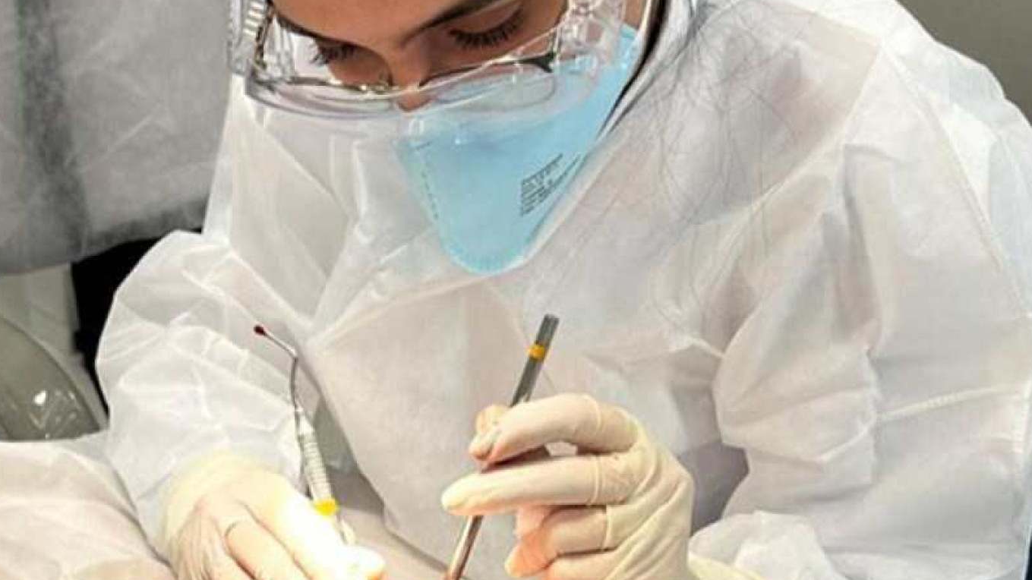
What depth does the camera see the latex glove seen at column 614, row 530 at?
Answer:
roughly 79.8 cm
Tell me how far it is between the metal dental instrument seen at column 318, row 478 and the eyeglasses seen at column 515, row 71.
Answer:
roughly 21.2 cm
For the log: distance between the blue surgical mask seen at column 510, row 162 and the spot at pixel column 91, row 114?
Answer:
roughly 38.5 cm
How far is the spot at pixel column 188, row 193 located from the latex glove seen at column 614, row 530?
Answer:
roughly 49.4 cm
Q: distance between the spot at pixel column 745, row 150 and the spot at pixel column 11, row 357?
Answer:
roughly 38.2 cm
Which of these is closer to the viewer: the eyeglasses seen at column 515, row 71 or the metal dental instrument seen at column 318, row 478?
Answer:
the eyeglasses
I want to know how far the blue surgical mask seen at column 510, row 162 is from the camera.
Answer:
roughly 85.0 cm
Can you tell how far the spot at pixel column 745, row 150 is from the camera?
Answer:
roughly 85.4 cm
